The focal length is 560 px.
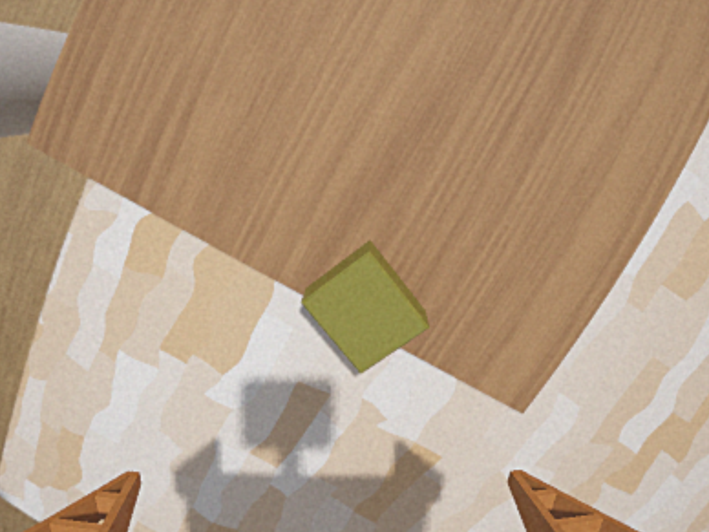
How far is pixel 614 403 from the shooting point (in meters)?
0.327

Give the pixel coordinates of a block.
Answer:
(366, 308)

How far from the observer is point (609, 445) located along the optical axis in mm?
336

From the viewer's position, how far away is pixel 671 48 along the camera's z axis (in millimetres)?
265

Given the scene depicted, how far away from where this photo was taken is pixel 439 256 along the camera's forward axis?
304mm

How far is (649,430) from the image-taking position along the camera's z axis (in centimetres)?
33.2

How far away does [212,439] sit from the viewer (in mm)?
346

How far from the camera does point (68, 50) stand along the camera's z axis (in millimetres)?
278
